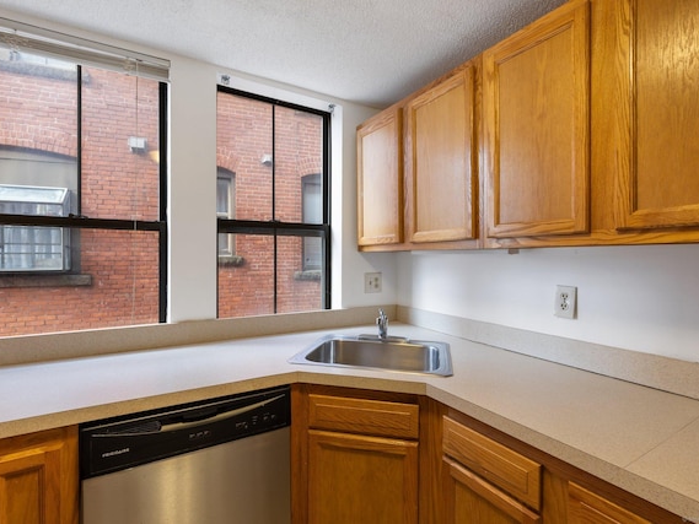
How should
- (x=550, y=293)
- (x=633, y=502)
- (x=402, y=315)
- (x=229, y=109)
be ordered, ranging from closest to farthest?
(x=633, y=502)
(x=550, y=293)
(x=229, y=109)
(x=402, y=315)

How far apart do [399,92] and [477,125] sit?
0.83 metres

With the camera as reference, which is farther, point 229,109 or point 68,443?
point 229,109

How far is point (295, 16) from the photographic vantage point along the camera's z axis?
1.44 m

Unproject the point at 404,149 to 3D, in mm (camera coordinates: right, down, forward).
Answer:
(270, -552, 1833)

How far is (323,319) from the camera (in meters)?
2.17

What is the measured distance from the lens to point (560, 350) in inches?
58.3

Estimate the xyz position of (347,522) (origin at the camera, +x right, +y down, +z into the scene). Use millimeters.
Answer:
(-9, 966, 1397)

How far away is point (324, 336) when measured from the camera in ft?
6.38

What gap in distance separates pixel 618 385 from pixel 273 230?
171 cm

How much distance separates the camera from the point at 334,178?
2.31 m

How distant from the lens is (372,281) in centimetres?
236

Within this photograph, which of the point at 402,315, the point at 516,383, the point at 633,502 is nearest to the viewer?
the point at 633,502

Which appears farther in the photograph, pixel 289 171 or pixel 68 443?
pixel 289 171

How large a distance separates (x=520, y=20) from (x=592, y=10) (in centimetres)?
43

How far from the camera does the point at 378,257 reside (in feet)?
7.78

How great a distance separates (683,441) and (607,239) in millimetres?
520

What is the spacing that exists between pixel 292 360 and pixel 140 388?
0.54 meters

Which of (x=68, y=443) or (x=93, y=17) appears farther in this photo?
(x=93, y=17)

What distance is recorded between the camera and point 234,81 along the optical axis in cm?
194

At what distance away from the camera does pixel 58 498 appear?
3.44ft

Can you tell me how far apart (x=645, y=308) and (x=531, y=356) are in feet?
1.53

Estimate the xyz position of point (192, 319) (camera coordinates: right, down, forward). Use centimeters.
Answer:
(-76, 28, 183)
